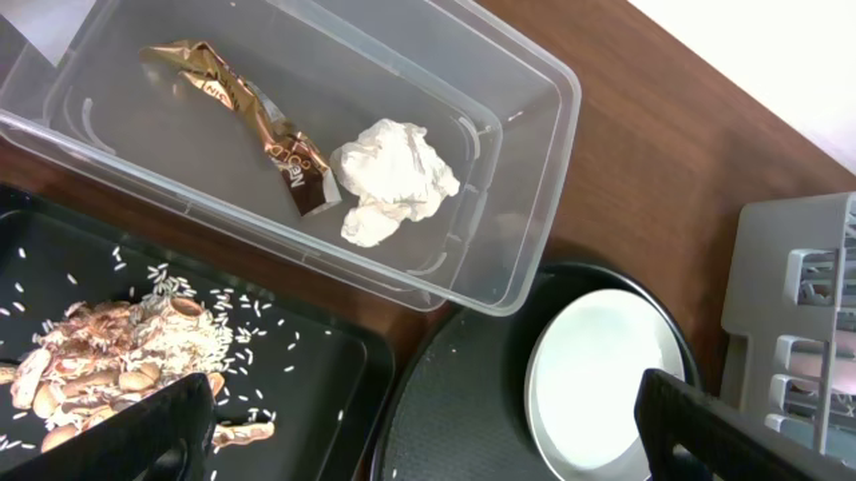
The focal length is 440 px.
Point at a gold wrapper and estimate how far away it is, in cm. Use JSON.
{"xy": [292, 152], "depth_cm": 29.9}
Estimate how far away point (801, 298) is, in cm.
44.8
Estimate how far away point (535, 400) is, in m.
0.387
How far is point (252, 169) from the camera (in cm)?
31.8
